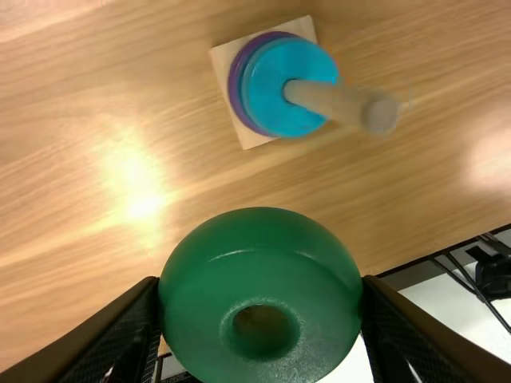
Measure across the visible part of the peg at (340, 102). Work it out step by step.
Physical size ≈ 1.5 cm
Opposite edges: (335, 121), (346, 84)
Apparent size = sqrt((346 - 335)^2 + (121 - 84)^2) = 39 px
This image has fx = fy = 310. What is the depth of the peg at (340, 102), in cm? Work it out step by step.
Depth = focal length * physical size / apparent size = 310 * 1.5 / 39 = 11.9 cm
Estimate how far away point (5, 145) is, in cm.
25.4
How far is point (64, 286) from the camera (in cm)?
31.1
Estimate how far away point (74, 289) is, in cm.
31.3
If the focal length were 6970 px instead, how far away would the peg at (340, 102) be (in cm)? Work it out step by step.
Depth = focal length * physical size / apparent size = 6970 * 1.5 / 39 = 268.1 cm
